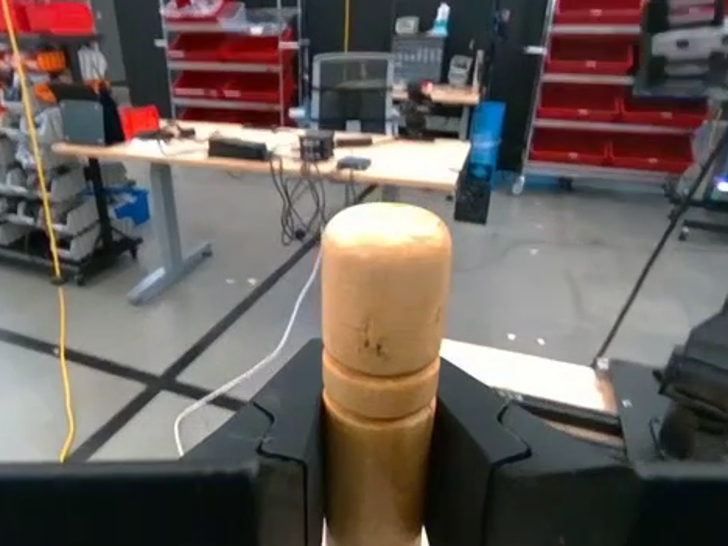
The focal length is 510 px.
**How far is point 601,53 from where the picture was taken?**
4.02 m.

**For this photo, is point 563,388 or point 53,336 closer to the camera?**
Point 563,388.

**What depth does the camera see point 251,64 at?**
4.65 m.

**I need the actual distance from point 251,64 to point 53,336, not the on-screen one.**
3.35 m.

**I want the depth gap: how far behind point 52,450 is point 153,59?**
3.36 m.

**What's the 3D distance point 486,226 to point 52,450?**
2.97 m.

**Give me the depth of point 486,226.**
3.68 m.

